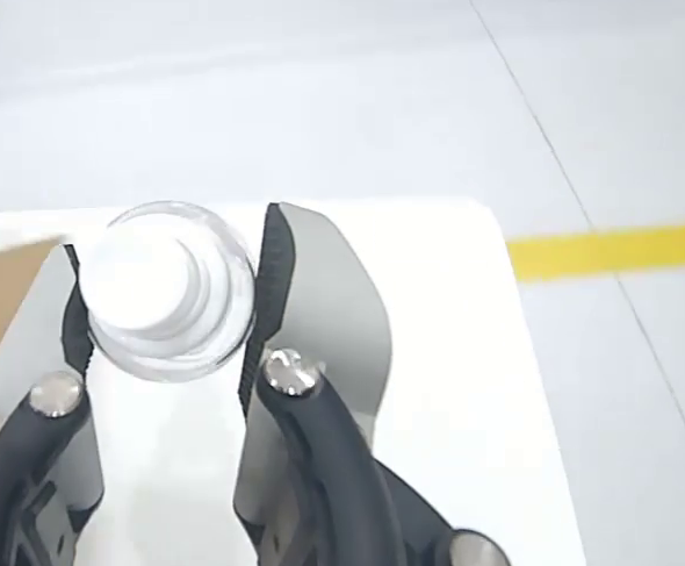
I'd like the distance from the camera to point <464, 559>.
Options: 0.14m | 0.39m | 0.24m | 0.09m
0.09m
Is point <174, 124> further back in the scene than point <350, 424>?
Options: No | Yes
Yes
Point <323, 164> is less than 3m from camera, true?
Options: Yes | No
Yes
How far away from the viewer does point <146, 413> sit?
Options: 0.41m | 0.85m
0.41m
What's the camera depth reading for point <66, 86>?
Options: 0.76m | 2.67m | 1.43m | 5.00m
1.43m
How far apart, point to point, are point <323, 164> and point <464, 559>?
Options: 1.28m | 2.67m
1.28m
